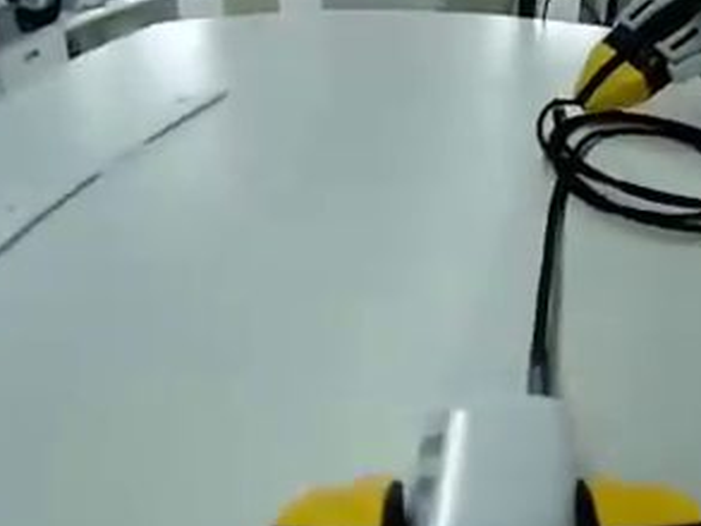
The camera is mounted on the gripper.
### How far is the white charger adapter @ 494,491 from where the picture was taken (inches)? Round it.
3

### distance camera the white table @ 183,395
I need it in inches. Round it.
7

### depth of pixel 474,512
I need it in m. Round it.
0.09

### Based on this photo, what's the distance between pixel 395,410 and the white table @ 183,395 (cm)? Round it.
8

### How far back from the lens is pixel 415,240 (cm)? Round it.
23

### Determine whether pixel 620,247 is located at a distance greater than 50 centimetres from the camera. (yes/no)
No

